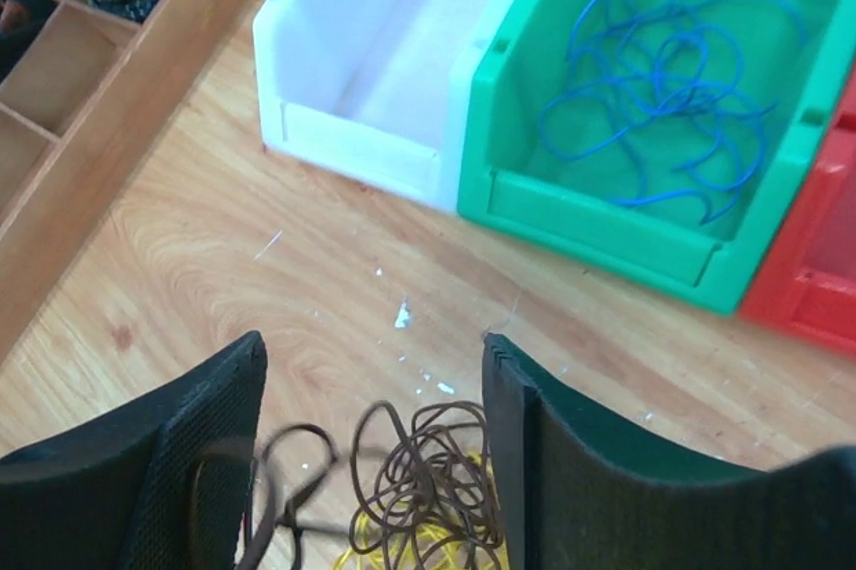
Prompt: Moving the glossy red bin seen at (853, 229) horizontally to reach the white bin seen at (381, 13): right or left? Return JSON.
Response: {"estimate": "left"}

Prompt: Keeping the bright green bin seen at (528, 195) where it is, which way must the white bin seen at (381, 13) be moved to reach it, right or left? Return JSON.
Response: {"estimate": "right"}

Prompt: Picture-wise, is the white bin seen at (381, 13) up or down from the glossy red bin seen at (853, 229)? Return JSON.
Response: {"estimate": "up"}

